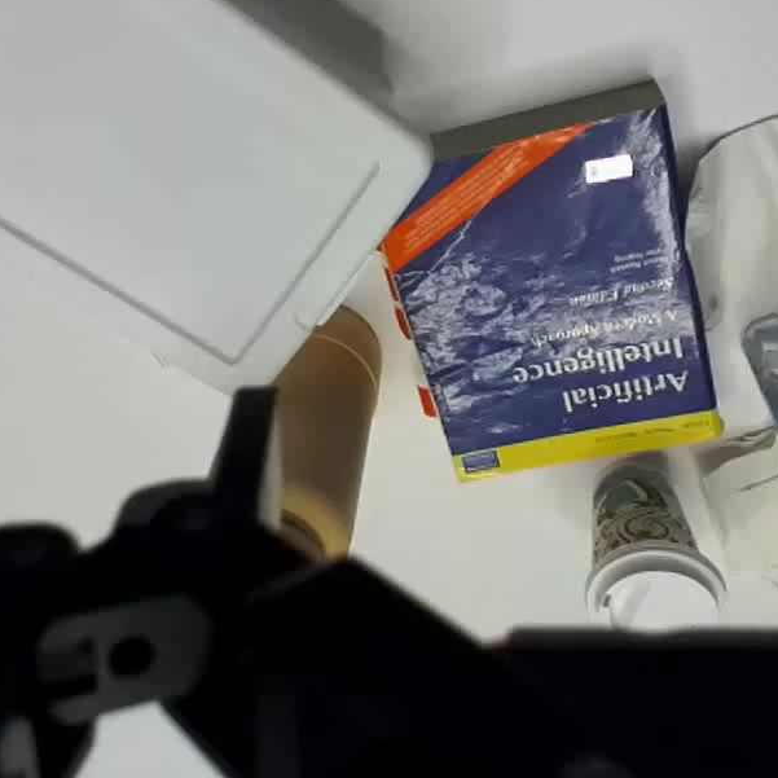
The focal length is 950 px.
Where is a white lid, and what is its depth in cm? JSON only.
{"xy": [654, 588], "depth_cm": 61.5}
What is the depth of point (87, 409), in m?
0.753
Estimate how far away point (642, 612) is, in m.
0.624
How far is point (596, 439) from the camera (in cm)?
65.4
